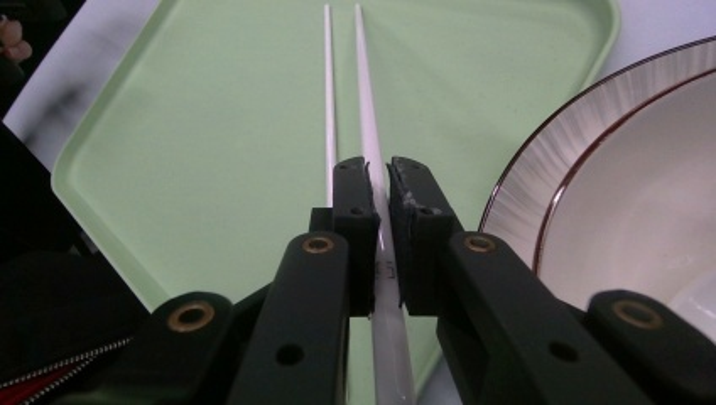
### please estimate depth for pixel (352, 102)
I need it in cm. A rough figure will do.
22 cm.

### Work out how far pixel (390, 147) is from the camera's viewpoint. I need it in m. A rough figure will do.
0.20 m.

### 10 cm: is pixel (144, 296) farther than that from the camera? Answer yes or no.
Yes.

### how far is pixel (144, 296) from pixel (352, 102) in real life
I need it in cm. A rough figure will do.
18 cm.

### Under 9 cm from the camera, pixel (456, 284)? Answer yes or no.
Yes.

